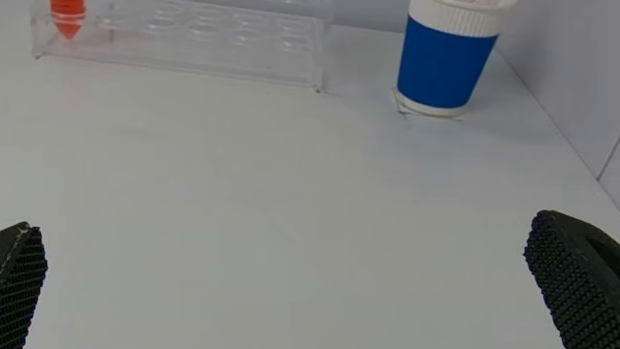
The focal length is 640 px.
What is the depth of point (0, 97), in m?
0.453
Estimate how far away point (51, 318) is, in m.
0.292
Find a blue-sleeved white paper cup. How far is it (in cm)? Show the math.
Location: (452, 26)
Opposite edges: (444, 115), (462, 0)
Span in the image = √((462 − 444)² + (115 − 0)²) = 116 px
Actual span ≈ 8.7 cm
Depth = focal length × actual span / span in the image = 640 × 8.7 / 116 = 48.0 cm
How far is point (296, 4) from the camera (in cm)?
64.1
